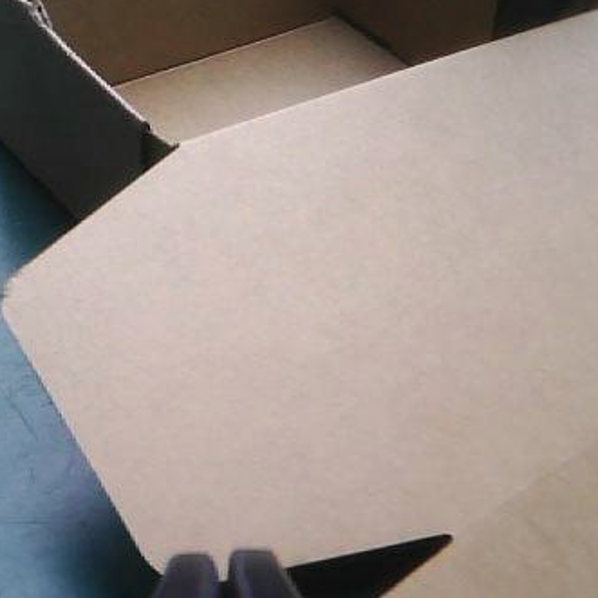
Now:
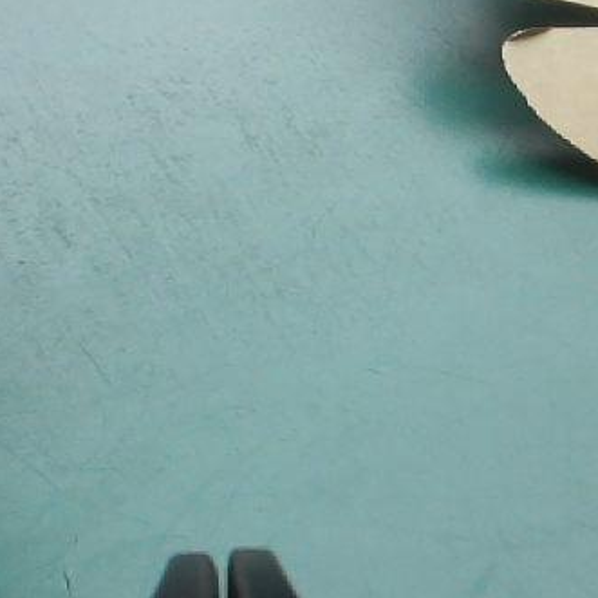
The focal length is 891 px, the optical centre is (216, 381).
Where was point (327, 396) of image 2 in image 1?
hidden
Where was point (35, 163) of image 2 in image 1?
out of view
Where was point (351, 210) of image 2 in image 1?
hidden
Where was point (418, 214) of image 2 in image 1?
hidden
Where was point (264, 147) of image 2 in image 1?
hidden
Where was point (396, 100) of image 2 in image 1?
hidden
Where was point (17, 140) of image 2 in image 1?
out of view
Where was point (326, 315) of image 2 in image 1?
hidden
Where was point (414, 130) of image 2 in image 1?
hidden
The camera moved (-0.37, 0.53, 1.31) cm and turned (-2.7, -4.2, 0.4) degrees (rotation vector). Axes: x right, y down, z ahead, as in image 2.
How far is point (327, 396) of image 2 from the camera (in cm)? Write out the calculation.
In image 1: hidden, so can't triangulate
Estimated depth ≈ 36.7 cm
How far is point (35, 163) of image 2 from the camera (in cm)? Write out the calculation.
In image 1: out of view, so can't triangulate
Estimated depth ≈ 46.5 cm
